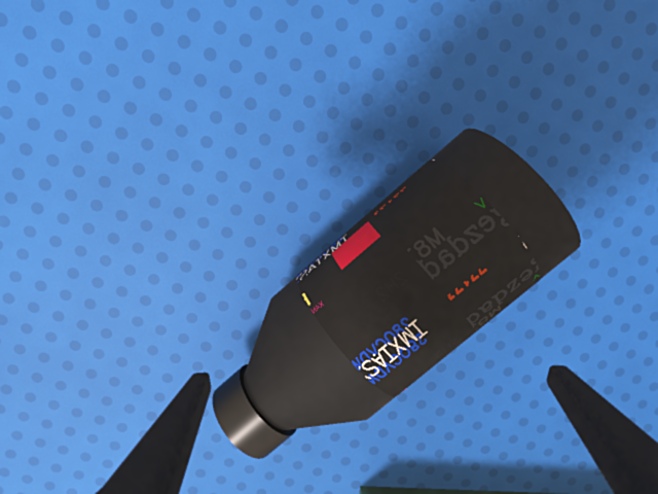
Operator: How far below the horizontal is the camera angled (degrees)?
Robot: 76°
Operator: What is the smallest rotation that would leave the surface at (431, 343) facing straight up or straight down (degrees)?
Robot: 21°
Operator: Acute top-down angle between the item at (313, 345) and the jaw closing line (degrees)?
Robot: 40°
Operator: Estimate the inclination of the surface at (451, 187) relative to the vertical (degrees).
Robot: 39°
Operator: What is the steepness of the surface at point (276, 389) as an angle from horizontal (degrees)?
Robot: 37°
